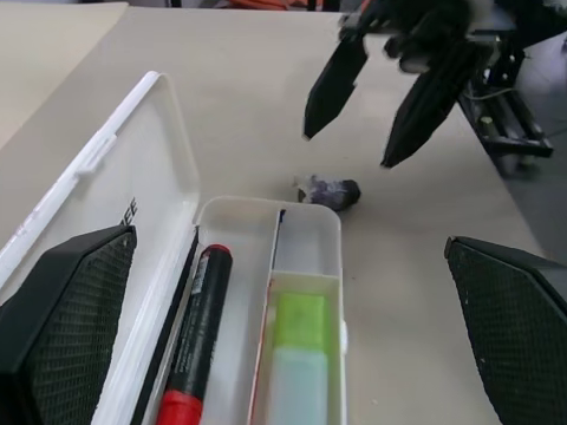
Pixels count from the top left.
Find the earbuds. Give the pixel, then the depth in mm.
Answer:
I can't tell, because I don't see any earbuds.
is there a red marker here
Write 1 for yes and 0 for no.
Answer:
1
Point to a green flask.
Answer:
I don't see any green flask in this image.
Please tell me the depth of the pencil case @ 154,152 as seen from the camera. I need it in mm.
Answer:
Approximately 230 mm.
